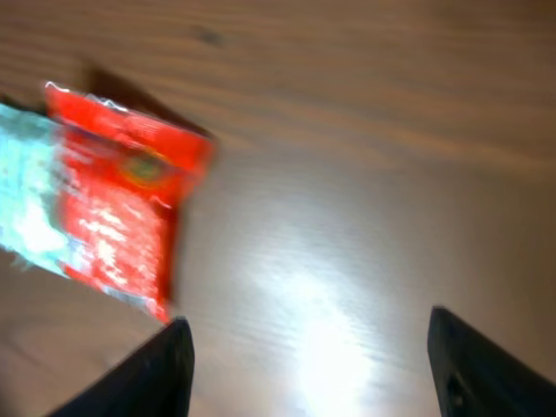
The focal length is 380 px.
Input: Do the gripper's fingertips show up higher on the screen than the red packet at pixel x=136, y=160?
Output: No.
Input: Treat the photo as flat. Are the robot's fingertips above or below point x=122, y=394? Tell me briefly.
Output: The robot's fingertips appear above point x=122, y=394 in the photo.
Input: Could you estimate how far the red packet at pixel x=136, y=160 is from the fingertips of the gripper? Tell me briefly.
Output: Something like 215 mm.
